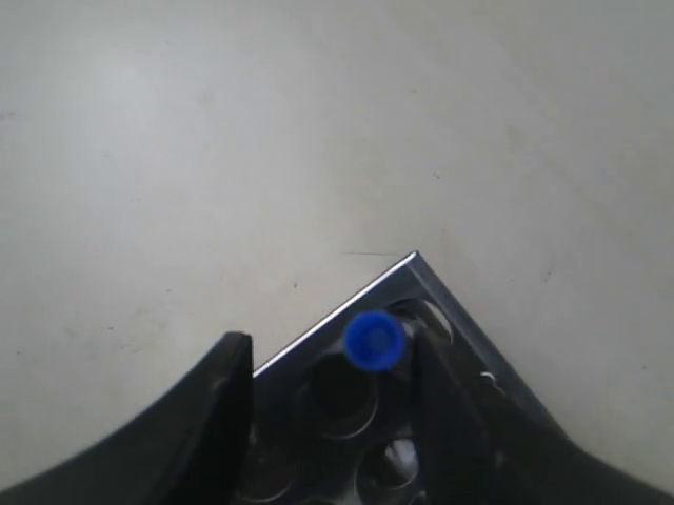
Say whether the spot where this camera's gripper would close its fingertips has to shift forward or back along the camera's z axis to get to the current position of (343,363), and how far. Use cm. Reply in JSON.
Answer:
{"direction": "forward", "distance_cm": 2.0}

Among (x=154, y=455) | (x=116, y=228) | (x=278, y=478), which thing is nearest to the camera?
(x=154, y=455)

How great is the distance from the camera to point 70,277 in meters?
0.237

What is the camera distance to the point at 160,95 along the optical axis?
0.834ft

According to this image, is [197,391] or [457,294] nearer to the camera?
[197,391]

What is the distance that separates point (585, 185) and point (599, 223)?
18 millimetres

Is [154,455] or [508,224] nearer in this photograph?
[154,455]

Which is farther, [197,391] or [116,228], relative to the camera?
[116,228]

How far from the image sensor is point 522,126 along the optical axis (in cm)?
23.9

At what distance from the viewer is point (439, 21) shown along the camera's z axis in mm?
254

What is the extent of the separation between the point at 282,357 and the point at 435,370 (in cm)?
5.5

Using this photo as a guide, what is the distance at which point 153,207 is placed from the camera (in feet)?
0.792

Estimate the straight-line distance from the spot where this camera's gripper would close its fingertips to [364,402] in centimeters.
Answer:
2.3

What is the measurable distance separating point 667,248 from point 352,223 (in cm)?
13.4

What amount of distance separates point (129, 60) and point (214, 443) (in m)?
0.227

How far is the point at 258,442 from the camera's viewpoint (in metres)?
0.137

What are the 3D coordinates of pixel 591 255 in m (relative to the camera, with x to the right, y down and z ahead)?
(0.110, 0.010, 0.224)

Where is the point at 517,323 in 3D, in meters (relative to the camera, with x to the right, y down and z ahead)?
(0.077, 0.039, 0.221)

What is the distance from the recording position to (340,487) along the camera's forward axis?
0.442 feet

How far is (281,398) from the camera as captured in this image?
0.139 meters

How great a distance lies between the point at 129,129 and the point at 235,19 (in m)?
0.076

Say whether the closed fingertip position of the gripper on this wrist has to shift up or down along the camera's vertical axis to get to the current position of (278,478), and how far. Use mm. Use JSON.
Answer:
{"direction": "down", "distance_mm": 32}

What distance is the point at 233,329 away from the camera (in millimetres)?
226

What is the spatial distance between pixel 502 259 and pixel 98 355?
7.12 inches

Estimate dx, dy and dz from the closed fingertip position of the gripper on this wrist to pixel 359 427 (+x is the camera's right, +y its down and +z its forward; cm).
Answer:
(0.7, 2.0, 1.6)

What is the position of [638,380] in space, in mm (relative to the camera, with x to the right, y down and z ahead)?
(123, 61, 213)

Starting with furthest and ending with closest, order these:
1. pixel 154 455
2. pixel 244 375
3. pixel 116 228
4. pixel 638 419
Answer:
pixel 116 228
pixel 638 419
pixel 244 375
pixel 154 455
